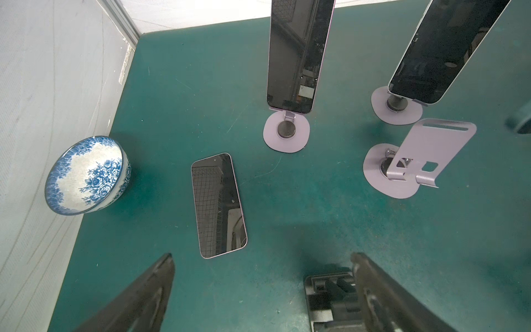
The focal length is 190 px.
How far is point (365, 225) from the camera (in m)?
0.27
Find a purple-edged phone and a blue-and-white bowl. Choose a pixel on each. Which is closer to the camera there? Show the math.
Purple-edged phone: pixel (218, 205), depth ~ 29.0 cm
Blue-and-white bowl: pixel (86, 175), depth ~ 32.0 cm
Depths: 29.0 < 32.0
Answer: purple-edged phone
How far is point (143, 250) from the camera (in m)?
0.28
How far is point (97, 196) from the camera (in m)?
0.31
